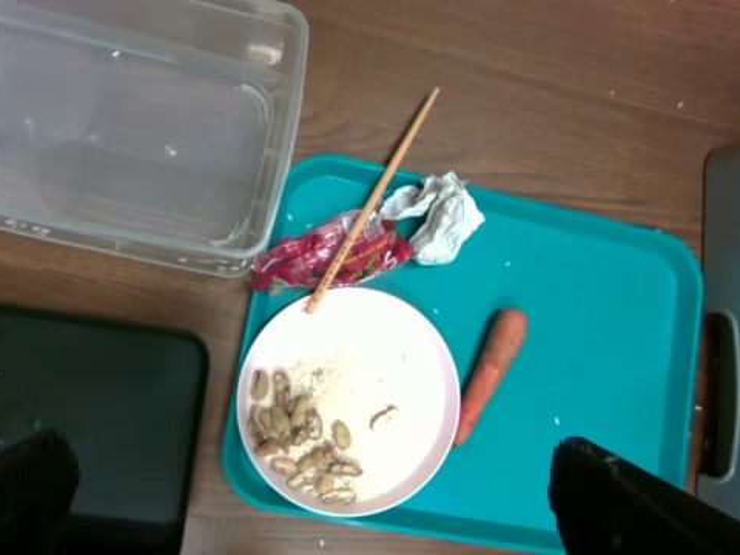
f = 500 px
[request] how far is the red wrapper off the gripper centerline, left or right in centimetres?
[reply] About 1.9 cm to the left, I think.
[request] Distance the end effector must still advance to draw even with the white tissue near (455,218) in centimetres?
[reply] Looks like 31.1 cm.
[request] Could you work out how far sideways the hand needs to shift to line up with the carrot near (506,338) in centimetres?
[reply] Close to 16.4 cm to the right.
[request] How far to the left or right of where the gripper is pointing is the white tissue near (455,218) in centimetres?
[reply] About 11.3 cm to the right, I think.
